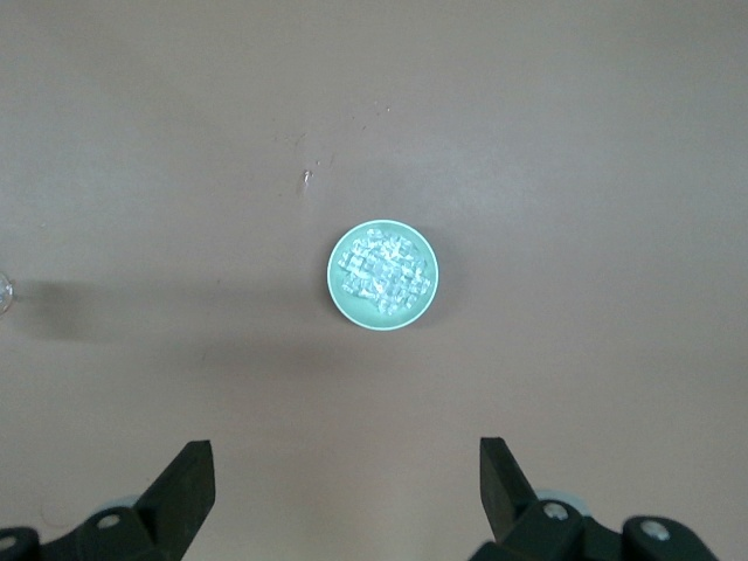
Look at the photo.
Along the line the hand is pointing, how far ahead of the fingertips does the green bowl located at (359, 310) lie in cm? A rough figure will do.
Only counting the approach direction, the green bowl is forward of the fingertip plane by 41 cm.
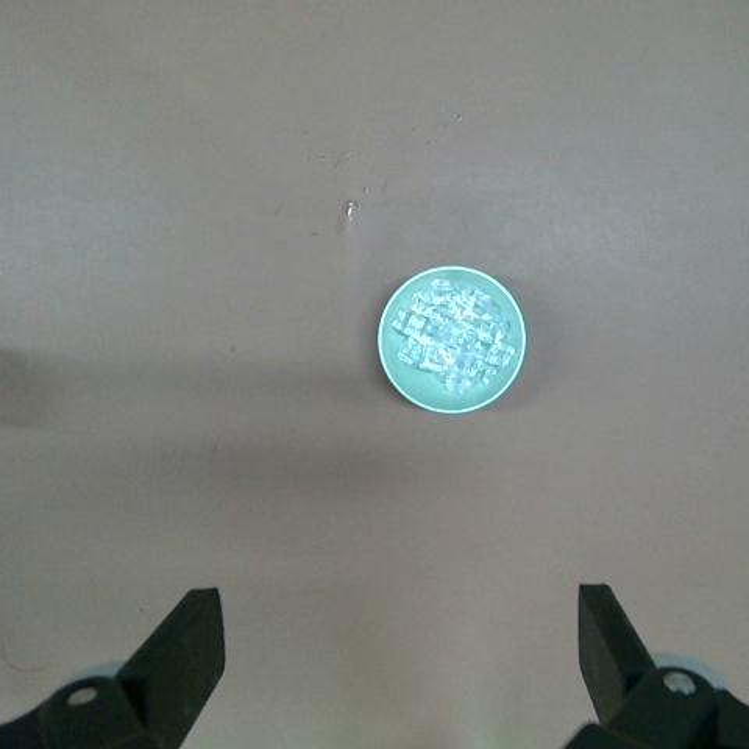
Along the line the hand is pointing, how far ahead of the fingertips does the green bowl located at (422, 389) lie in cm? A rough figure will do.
Only counting the approach direction, the green bowl is forward of the fingertip plane by 42 cm.
